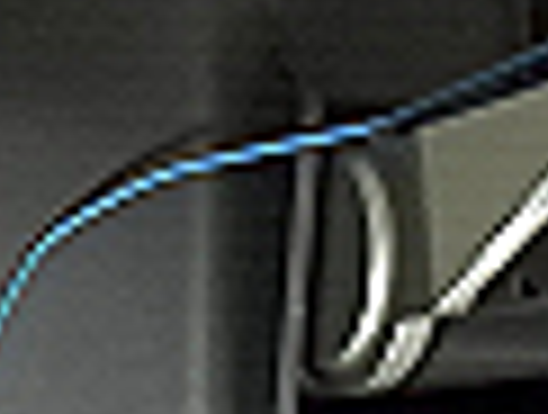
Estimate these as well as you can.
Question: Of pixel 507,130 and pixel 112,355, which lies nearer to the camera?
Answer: pixel 507,130

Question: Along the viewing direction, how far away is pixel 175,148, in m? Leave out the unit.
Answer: 0.380

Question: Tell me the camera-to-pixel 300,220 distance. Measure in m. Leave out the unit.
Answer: 0.367

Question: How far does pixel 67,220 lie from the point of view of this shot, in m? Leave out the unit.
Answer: 0.363

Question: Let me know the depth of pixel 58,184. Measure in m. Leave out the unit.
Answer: 0.363

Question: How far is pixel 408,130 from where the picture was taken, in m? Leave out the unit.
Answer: 0.368

